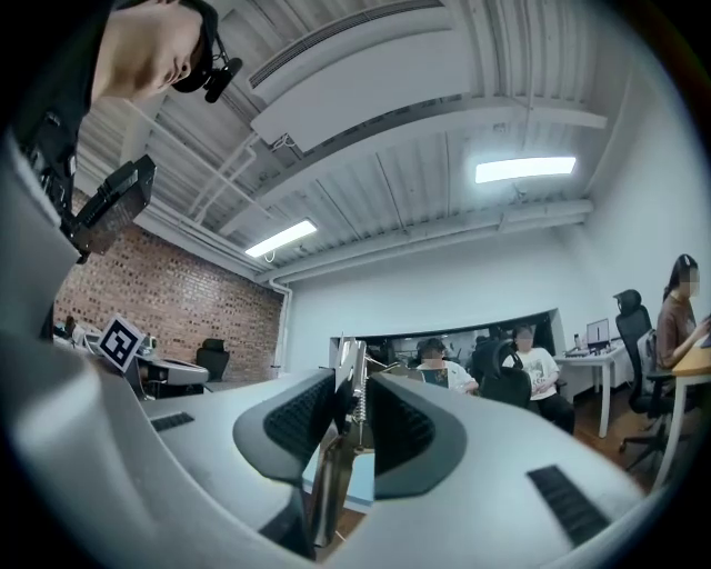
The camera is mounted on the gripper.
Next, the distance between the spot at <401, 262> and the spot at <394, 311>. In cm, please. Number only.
76.8
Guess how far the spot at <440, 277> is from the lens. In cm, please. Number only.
223.1
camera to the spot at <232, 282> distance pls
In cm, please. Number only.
236.8
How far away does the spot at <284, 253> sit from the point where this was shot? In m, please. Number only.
2.813
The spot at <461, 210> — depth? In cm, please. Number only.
202.0
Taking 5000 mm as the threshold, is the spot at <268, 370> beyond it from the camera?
No.
